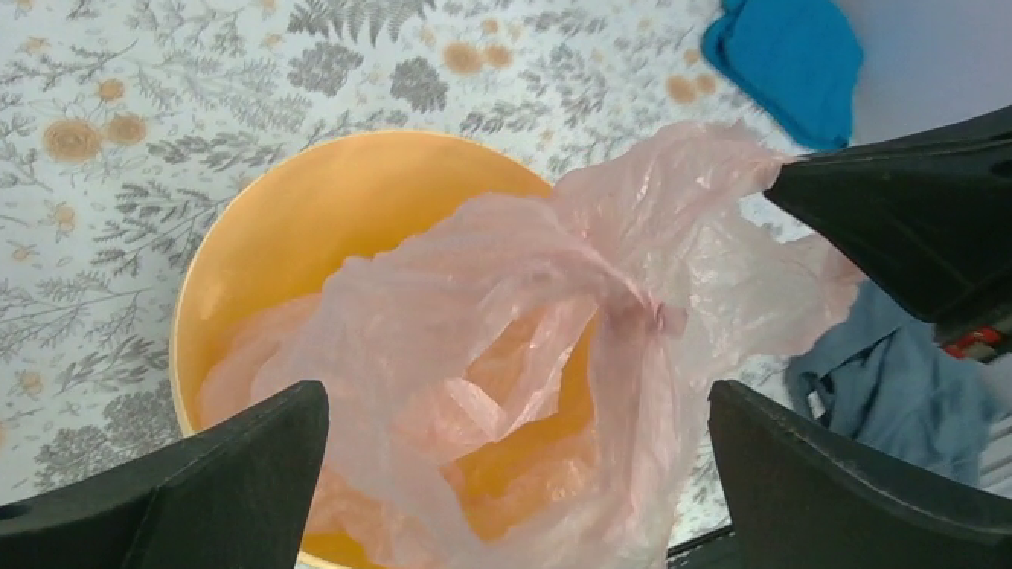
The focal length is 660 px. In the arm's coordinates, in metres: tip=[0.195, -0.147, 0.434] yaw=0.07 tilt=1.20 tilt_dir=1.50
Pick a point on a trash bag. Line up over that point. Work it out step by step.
Trash bag: at (464, 353)
Going straight down, the gripper lands at: (416, 440)
Error right in the image ≈ 0.013 m
Error up in the image ≈ 0.032 m
Image right, in the arm's axes = (cos(yaw), sin(yaw)) = (cos(0.07), sin(0.07)) = (0.998, 0.070)
Image up, in the arm's axes = (-sin(yaw), cos(yaw)) = (-0.070, 0.998)
Move = error right × image right + error up × image up = 0.013 × (0.998, 0.070) + 0.032 × (-0.070, 0.998) = (0.011, 0.033) m
New position = tip + move = (0.195, -0.147) + (0.011, 0.033) = (0.206, -0.114) m
Distance to move = √(0.011² + 0.033²) = 0.035 m
Lined up already (within 0.02 m)? 0.035 ≥ 0.02, so no
